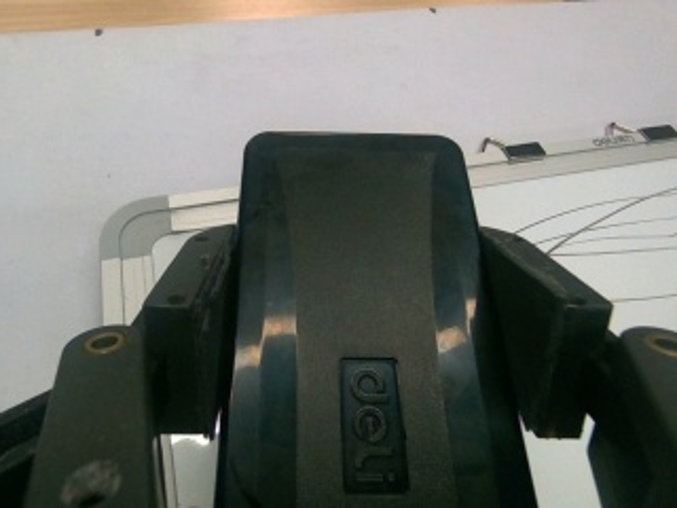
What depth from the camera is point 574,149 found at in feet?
0.705

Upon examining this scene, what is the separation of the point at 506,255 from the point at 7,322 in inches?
6.26

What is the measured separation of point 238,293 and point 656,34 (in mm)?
356

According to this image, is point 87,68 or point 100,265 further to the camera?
point 87,68

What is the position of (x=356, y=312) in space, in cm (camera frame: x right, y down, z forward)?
(0.3, 0.9, 7.3)

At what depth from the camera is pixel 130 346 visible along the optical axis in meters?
0.060

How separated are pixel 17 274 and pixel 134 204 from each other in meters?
0.049

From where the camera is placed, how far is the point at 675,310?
183 millimetres

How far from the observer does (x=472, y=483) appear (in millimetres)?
65

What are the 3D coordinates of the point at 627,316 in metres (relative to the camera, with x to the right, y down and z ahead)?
(0.107, 0.023, 0.178)

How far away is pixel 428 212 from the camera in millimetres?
83

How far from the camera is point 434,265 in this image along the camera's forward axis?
78mm

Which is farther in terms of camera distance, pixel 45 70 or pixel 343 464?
pixel 45 70

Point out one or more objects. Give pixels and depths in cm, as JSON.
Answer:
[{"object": "sketch", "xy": [661, 227], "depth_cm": 20.4}, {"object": "black eraser", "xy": [354, 212], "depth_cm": 8.1}]

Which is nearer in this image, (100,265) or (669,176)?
(100,265)

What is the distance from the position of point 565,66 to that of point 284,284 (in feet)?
0.893

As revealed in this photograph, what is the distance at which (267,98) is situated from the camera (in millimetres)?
228

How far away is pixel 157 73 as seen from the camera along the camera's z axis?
9.01 inches
